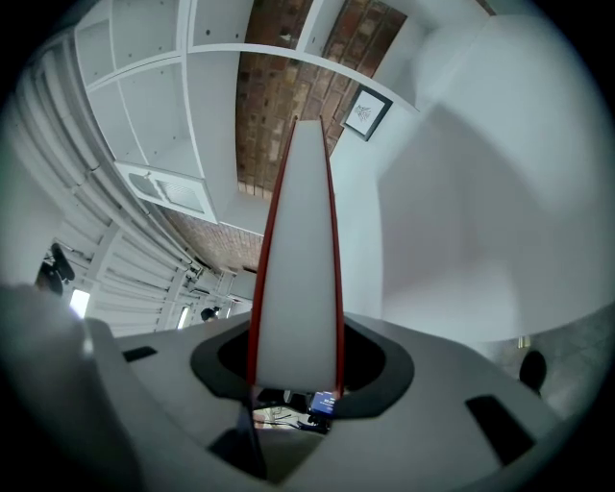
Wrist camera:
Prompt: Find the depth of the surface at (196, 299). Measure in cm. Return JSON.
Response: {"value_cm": 348.1}

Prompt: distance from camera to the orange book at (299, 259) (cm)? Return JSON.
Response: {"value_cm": 8.7}

